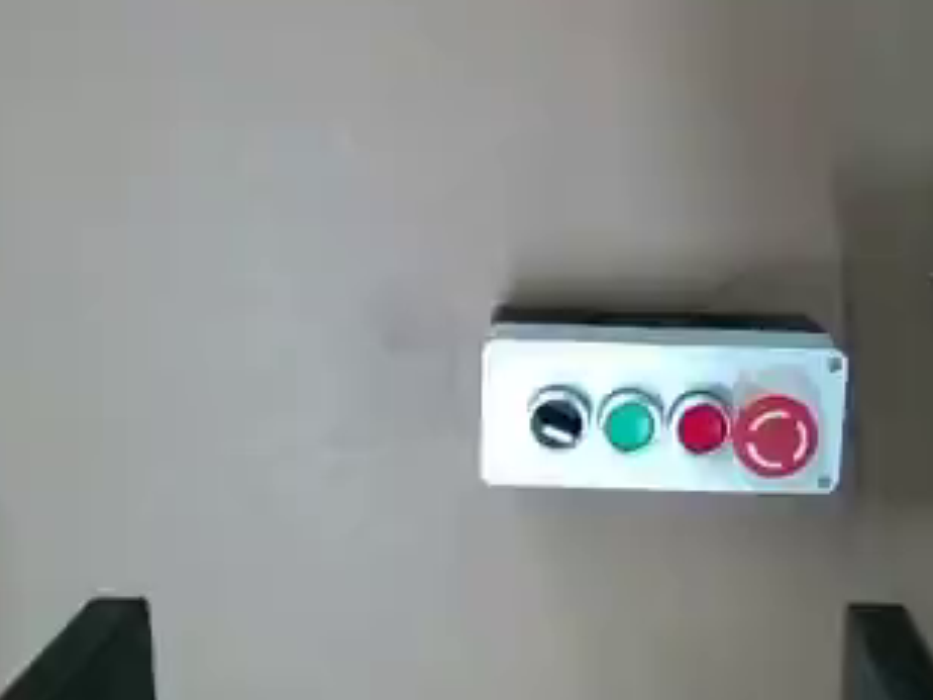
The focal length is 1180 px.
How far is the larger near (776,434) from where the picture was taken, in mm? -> 532 millimetres
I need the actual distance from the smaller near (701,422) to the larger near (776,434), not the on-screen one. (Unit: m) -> 0.035 metres
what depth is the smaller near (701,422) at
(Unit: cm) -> 54.0 centimetres
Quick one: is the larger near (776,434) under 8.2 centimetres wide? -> Yes
